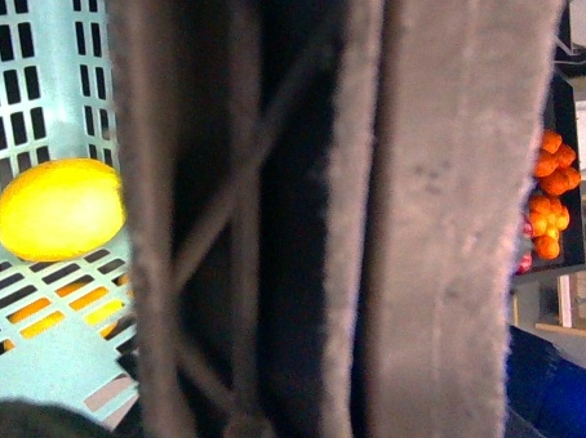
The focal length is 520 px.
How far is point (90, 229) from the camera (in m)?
0.319
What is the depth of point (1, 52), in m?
0.310
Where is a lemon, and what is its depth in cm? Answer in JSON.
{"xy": [58, 213], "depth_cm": 31.2}
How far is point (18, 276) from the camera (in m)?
0.317
